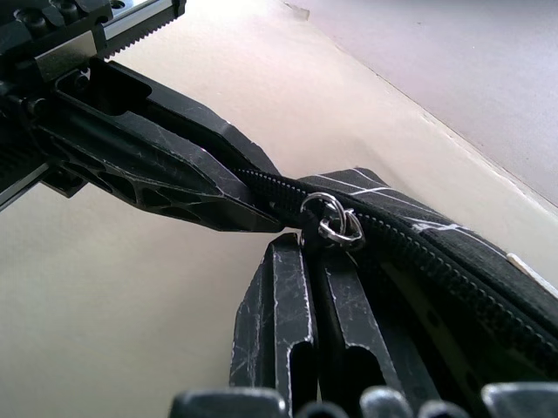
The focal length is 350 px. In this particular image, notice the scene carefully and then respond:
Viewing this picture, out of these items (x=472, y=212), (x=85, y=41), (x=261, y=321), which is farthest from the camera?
(x=472, y=212)

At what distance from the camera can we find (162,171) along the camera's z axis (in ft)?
0.285

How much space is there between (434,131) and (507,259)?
0.185 m

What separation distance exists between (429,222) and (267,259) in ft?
0.122

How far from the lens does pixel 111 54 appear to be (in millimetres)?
106

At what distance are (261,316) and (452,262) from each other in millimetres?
37

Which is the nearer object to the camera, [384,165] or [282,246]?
[282,246]

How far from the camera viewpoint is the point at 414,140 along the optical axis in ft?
0.752

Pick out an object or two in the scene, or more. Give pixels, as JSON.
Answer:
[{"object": "small metal ring", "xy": [336, 225]}]

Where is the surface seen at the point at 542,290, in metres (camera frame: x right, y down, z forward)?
(0.051, 0.015, 0.064)

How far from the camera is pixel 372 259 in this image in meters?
0.075

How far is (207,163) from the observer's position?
0.292ft

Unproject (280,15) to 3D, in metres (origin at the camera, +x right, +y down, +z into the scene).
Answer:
(0.005, -0.179, 0.313)

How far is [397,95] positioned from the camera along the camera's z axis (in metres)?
0.254

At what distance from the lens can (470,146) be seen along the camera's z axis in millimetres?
224

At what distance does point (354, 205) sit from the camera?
79 millimetres

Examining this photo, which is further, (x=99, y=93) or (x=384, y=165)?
(x=384, y=165)

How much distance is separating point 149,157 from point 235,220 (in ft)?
0.091
